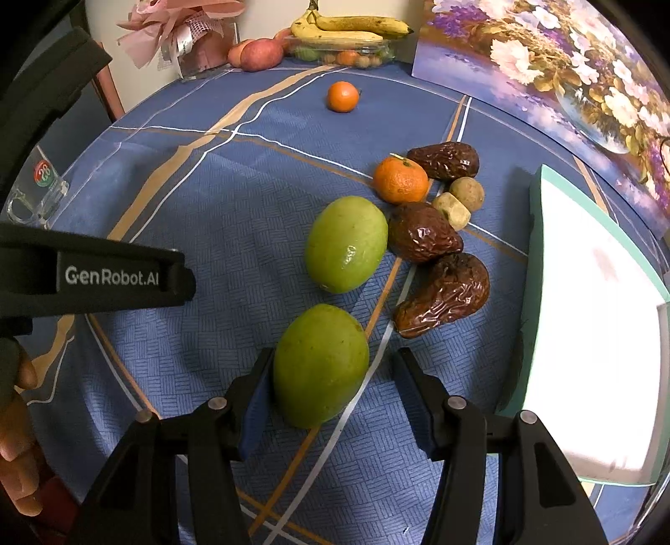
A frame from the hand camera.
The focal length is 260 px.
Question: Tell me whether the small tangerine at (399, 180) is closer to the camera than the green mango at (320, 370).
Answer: no

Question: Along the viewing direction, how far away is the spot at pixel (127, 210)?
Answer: 17.2 centimeters

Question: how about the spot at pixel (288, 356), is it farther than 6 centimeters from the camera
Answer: yes

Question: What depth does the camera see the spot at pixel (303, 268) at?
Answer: 14.1 centimeters

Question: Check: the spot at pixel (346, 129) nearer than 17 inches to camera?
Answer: yes

